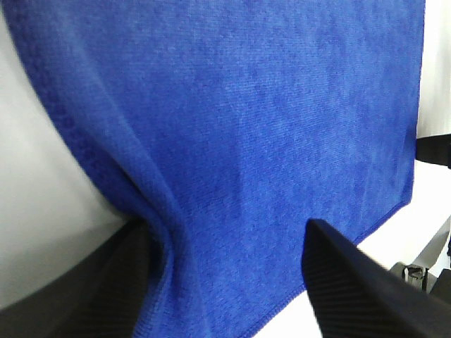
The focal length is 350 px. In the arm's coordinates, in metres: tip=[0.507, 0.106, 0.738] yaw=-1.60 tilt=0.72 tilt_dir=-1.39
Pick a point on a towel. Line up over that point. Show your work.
Towel: at (246, 105)
Going straight down, the gripper lands at: (188, 224)
Offset right in the image ≈ 0.037 m
Offset up in the image ≈ 0.044 m
Image right, in the arm's axes = (cos(yaw), sin(yaw)) = (cos(-1.60), sin(-1.60)) = (-0.029, -1.000)
Image up, in the arm's axes = (-sin(yaw), cos(yaw)) = (1.000, -0.029)
Move = offset right × image right + offset up × image up = 0.037 × (-0.029, -1.000) + 0.044 × (1.000, -0.029) = (0.043, -0.038) m
New position = tip + move = (0.507, 0.106) + (0.043, -0.038) = (0.550, 0.068) m
Length of the move = √(0.043² + (-0.038)²) = 0.057 m
Lined up before moving (within 0.02 m)? 0.057 ≥ 0.02, so no
